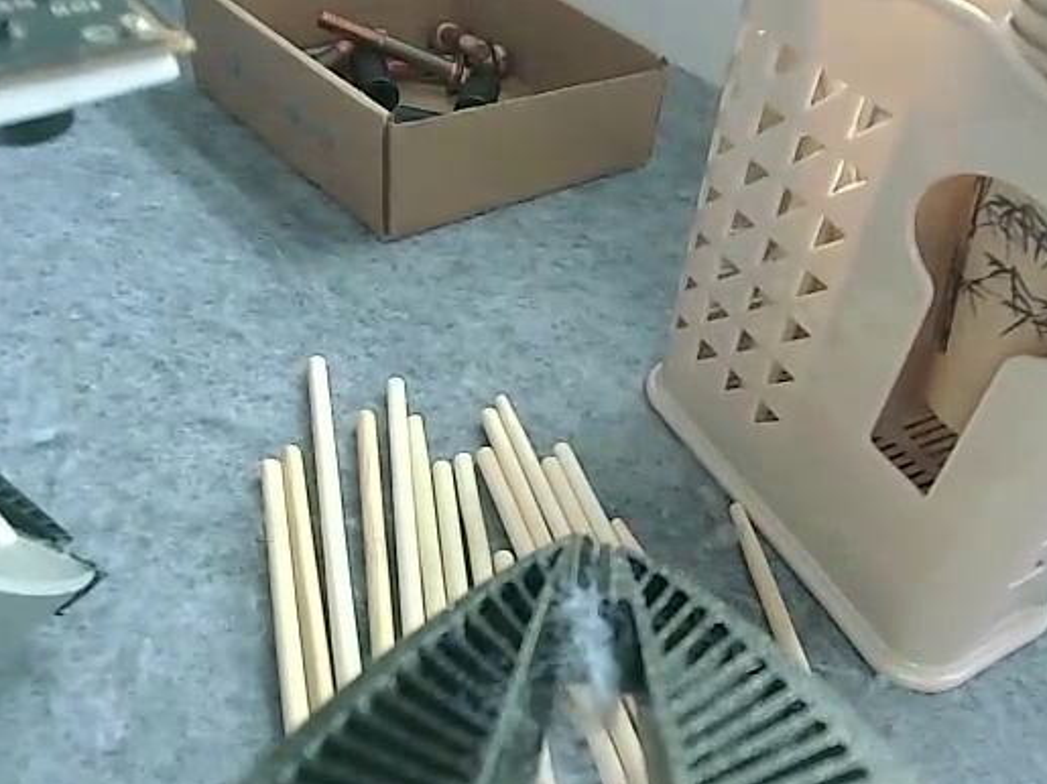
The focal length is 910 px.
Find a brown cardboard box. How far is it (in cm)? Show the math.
Position in the image: (576, 118)
Edge pixels: (225, 106), (663, 81)
Size in pixels = sqrt((663 - 225)^2 + (106 - 81)^2) = 439 px
Physical size: about 19.1 cm
Depth = focal length * physical size / size in pixels = 910 * 19.1 / 439 = 39.6 cm
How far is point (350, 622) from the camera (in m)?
0.224
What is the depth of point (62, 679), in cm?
20.4
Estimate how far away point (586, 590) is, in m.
0.115
